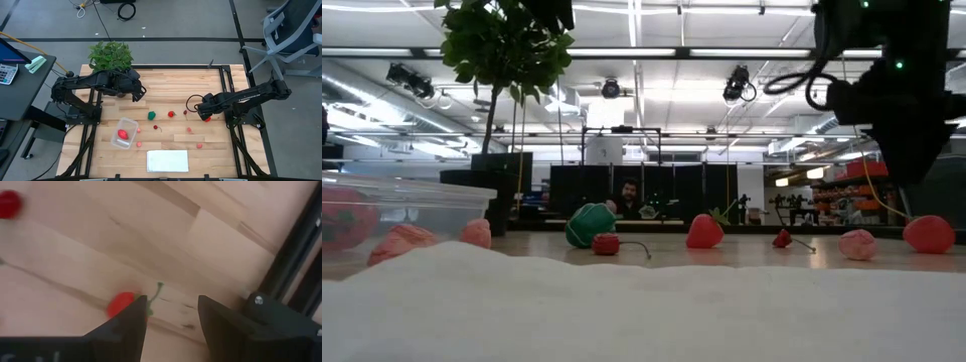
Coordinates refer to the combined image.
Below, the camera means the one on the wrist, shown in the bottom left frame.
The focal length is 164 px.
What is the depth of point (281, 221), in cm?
20.6
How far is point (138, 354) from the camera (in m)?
0.078
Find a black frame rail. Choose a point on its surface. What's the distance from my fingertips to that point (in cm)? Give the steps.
Where the fingertips would meet: at (175, 300), depth ≈ 10.9 cm
Black frame rail: at (297, 256), depth ≈ 20.4 cm
Forward = object depth − fingertip depth = 20.4 − 10.9 = 9.5 cm
Right of the fingertips ≈ 16.4 cm
Down from the fingertips ≈ -3.9 cm
Distance = √(forward² + right² + down²) = √(9.5² + 16.4² + (-3.9)²) = 19.3 cm
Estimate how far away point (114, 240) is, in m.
0.171
